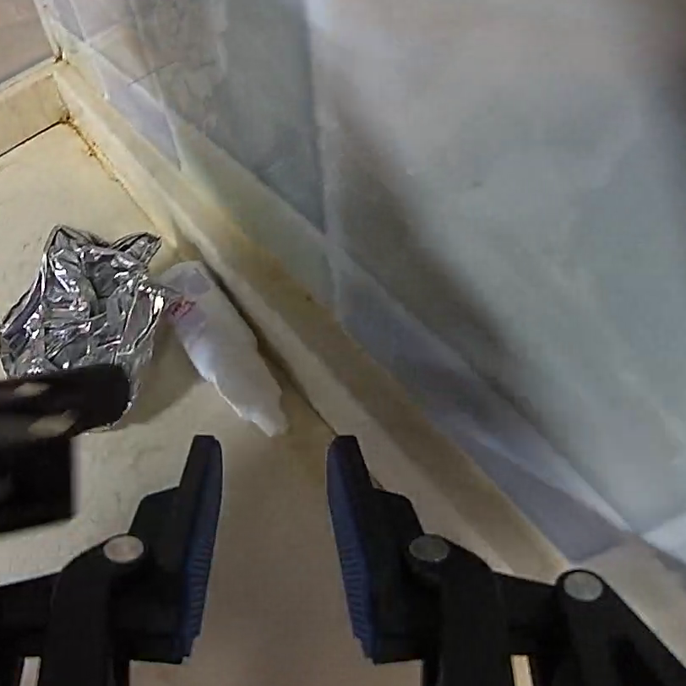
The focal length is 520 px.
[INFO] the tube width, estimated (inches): 1.0
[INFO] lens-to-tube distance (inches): 7.3
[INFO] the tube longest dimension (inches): 2.9
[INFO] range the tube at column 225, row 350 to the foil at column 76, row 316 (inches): 2.2
